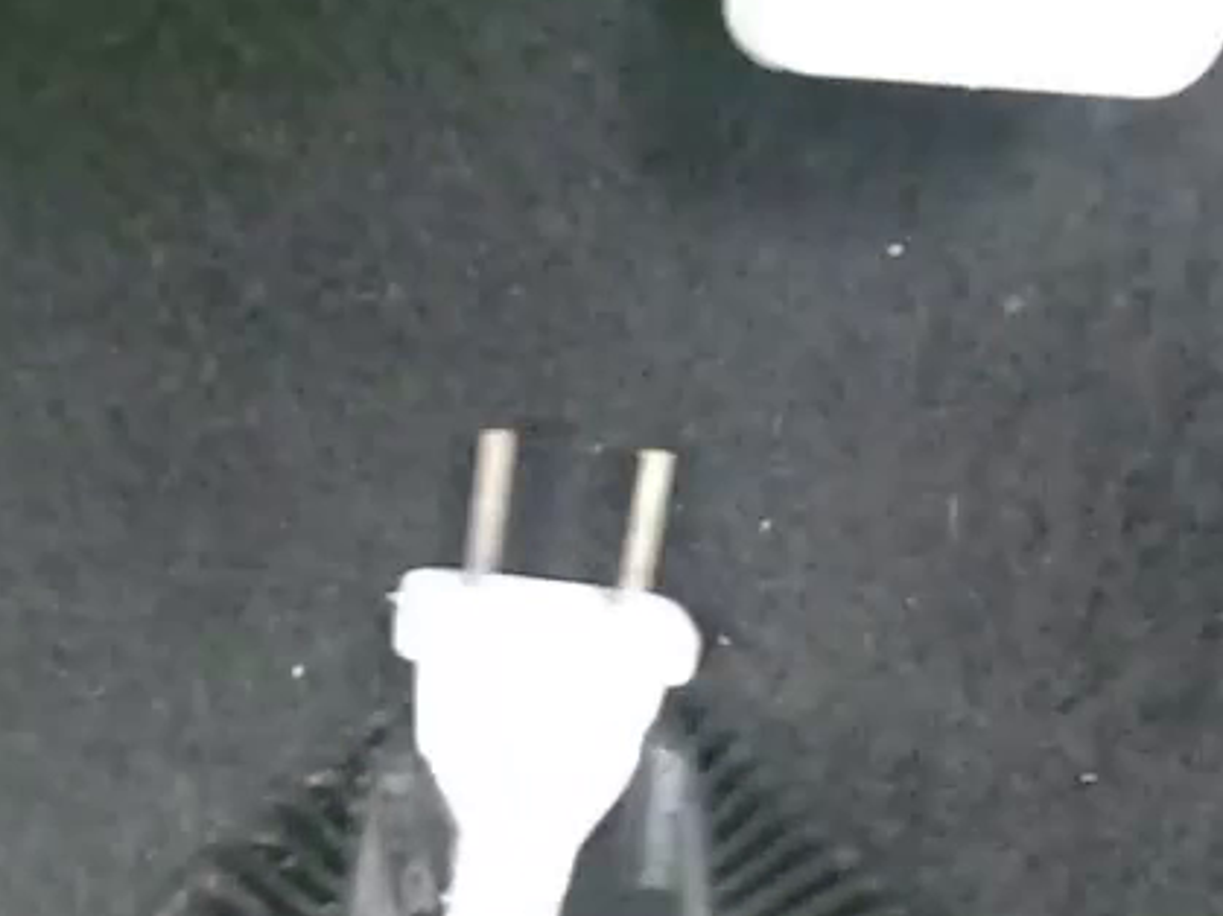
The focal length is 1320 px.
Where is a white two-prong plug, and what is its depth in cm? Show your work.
Pixel: (544, 675)
Opposite edges: (415, 728), (664, 695)
Apparent span = √((664 − 415)² + (728 − 695)²) = 251 px
Actual span ≈ 2.2 cm
Distance = focal length × actual span ÷ apparent span = 1320 × 2.2 ÷ 251 = 11.6 cm
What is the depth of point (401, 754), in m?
0.116
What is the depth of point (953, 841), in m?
0.132
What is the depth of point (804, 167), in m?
0.104
